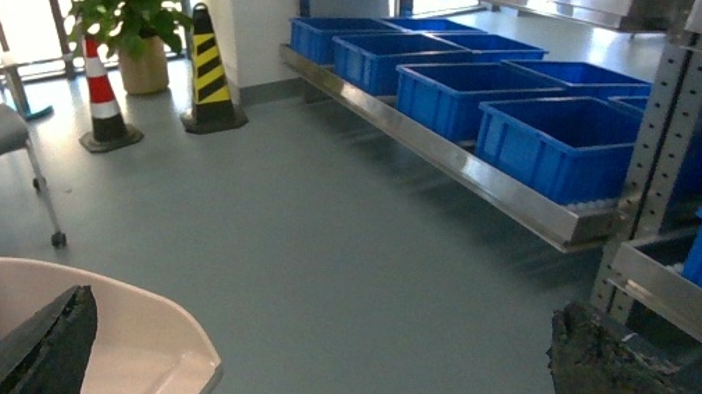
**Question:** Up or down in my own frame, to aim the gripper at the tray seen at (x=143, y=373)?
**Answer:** Down.

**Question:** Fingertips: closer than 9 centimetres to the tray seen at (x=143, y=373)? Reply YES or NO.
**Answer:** NO.

